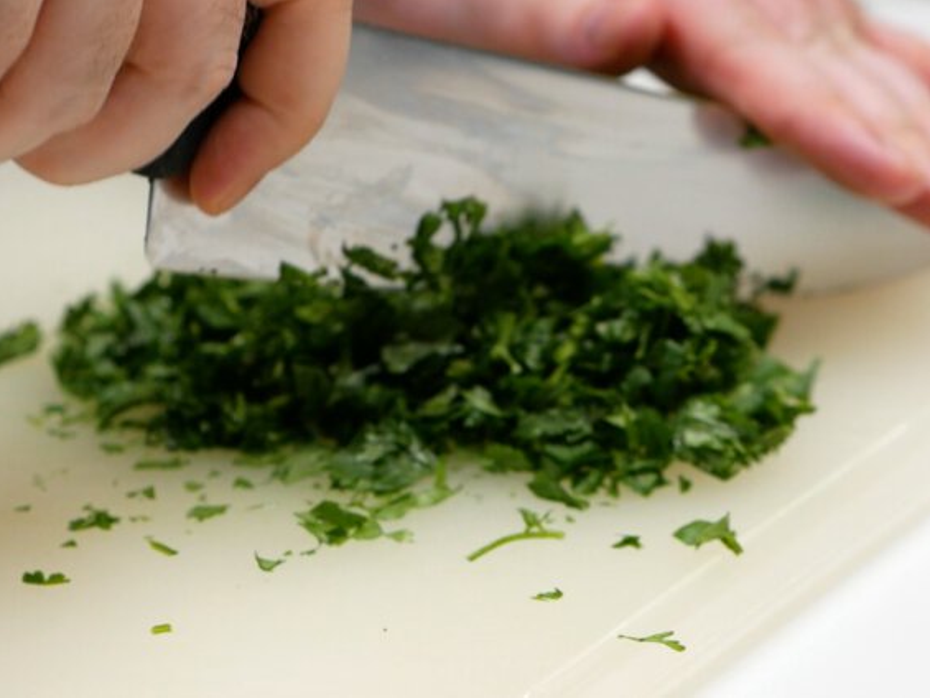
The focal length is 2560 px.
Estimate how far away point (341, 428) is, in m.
0.551
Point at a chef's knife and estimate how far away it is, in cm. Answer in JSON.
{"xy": [529, 170], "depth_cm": 57.7}
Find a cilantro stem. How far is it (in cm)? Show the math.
Position in the image: (512, 539)
Opposite edges: (466, 557), (560, 530)
Span in pixels = sqrt((560 - 466)^2 + (557 - 530)^2) = 98 px
True span ≈ 1.9 cm
Distance = focal length * true span / span in pixels = 2560 * 1.9 / 98 = 49.6 cm
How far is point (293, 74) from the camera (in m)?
0.491
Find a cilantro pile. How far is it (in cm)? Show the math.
Position in the image: (455, 358)
Opposite edges: (53, 358), (810, 371)
Span in pixels = sqrt((810 - 53)^2 + (371 - 358)^2) = 757 px
True span ≈ 16.3 cm
Distance = focal length * true span / span in pixels = 2560 * 16.3 / 757 = 55.1 cm
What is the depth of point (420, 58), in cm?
55.2
